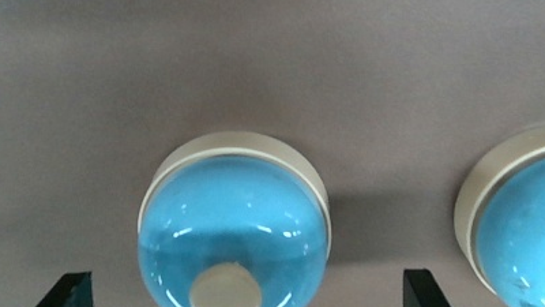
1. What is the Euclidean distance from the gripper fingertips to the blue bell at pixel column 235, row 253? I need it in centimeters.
2.7 centimeters
